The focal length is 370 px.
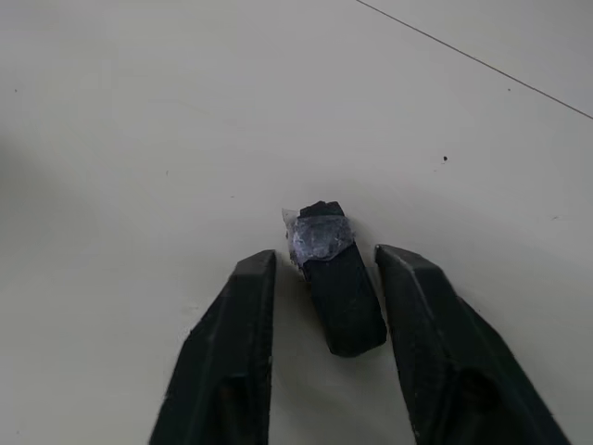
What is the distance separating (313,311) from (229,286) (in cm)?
3.8

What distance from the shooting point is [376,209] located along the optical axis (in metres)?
0.122

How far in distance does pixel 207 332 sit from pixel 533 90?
16.7 centimetres

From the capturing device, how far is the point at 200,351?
0.064 meters

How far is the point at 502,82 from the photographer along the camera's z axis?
15.6cm

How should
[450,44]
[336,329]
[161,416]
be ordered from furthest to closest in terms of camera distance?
[450,44] → [336,329] → [161,416]

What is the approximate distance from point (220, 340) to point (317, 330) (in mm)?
45

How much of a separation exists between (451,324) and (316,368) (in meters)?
0.045

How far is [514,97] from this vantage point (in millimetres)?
153

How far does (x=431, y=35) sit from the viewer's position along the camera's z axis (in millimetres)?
163

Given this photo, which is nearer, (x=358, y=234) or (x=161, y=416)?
(x=161, y=416)

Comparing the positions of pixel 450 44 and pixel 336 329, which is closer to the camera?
pixel 336 329

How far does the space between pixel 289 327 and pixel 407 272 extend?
4.1 centimetres

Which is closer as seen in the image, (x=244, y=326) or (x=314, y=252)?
(x=244, y=326)

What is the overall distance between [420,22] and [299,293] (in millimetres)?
138

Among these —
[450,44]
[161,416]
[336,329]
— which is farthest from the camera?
[450,44]

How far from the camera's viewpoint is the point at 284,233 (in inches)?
4.54

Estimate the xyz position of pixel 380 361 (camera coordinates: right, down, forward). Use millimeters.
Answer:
(24, 38, 99)

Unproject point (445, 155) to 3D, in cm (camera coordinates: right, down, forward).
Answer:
(5.7, -2.5, 13.5)

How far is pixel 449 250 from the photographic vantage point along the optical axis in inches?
4.65

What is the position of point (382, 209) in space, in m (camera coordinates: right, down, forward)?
(0.030, -0.004, 0.122)

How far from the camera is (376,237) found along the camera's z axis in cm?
11.7

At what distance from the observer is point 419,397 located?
70mm
